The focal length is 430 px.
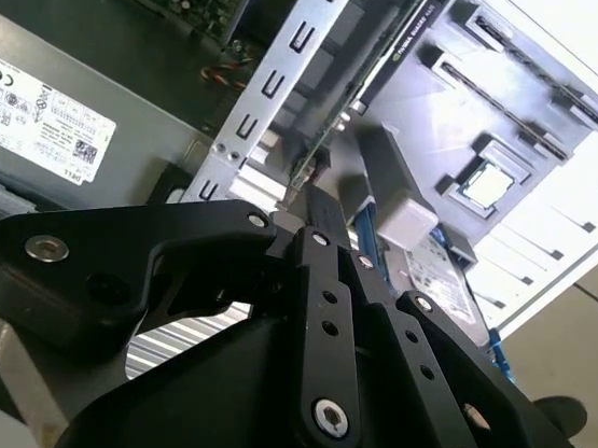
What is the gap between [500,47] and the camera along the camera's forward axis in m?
0.300

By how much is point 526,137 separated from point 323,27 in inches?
10.31

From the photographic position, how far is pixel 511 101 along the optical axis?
0.339 meters

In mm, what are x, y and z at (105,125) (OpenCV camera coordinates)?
(-93, -47, 203)

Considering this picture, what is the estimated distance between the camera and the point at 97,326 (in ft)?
0.211

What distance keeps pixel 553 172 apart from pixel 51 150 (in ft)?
1.289

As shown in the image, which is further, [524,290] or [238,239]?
[524,290]

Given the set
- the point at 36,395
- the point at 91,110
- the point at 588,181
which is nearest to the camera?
the point at 36,395

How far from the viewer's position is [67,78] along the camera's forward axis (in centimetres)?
19.2

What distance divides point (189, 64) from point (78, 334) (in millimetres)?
239

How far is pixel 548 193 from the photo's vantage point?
393 mm

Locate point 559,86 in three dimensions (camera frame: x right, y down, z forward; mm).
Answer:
(203, -107, 326)

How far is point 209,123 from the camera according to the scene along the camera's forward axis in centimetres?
21.6

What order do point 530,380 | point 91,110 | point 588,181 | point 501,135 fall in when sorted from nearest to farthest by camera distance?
point 91,110 → point 501,135 → point 588,181 → point 530,380

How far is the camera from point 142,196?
22.3 cm

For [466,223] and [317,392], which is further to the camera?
[466,223]

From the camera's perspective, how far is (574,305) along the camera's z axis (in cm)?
156.6

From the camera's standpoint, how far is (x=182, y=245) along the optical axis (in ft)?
0.295

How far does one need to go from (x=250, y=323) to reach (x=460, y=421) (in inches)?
1.65

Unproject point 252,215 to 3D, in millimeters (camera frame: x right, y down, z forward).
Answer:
(-13, -2, 116)

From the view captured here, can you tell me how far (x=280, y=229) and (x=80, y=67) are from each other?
0.134 metres

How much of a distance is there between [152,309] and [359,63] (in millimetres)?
289

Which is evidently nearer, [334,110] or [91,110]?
[91,110]
